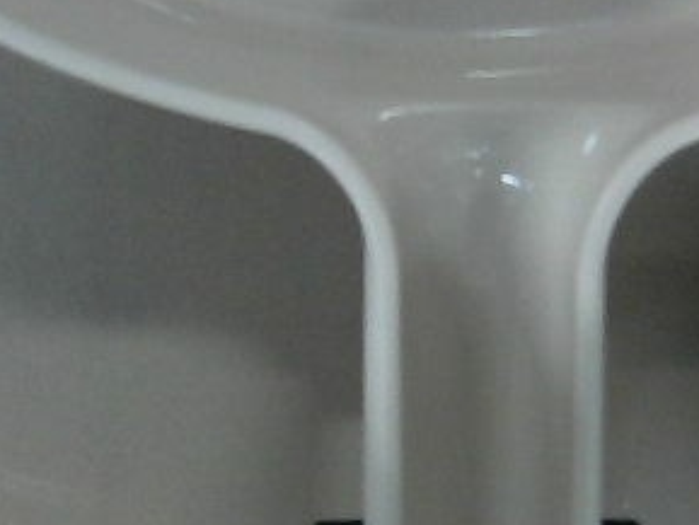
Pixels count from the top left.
[request] What distance separates the point at (x=192, y=284) from the camera (mm)? Number only.
[reply] 213
[request] what depth is the point at (x=303, y=177) at
(Unit: mm) Number only.
[reply] 209
[request] is the point at (x=405, y=383) further away than 400mm from cam
[reply] no
[request] Seen from the camera, which is farther off, the point at (x=49, y=122) or the point at (x=501, y=211)?
[reply] point at (x=49, y=122)
[request] Kindly provide the distance between the point at (x=192, y=284) and the point at (x=49, y=122). (Unit: mm) Number only.
[reply] 39
[request] distance camera the point at (x=402, y=189)
(Unit: mm) Number only.
[reply] 159
